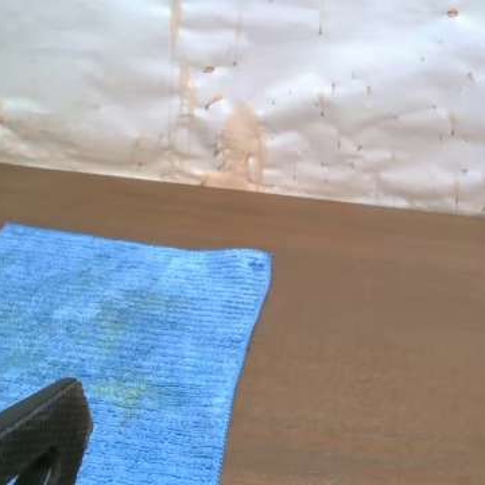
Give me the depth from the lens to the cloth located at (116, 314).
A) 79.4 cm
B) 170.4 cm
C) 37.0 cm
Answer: C
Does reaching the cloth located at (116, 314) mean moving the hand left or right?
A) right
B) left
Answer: B
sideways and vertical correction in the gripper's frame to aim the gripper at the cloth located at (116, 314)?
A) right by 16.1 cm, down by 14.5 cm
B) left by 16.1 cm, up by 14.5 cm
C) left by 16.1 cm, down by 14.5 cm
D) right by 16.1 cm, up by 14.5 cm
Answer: C
